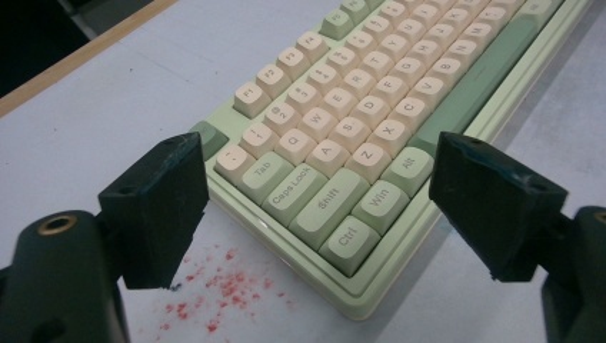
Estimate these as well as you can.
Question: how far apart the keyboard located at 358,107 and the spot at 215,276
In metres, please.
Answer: 0.120 m

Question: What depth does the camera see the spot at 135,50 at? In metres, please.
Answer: 0.335 m

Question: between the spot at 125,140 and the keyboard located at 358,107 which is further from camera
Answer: the spot at 125,140

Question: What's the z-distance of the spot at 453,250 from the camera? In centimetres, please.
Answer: 14.8 cm

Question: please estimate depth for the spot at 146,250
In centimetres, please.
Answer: 7.3 cm

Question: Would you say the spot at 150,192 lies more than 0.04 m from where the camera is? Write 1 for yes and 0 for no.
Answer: 1

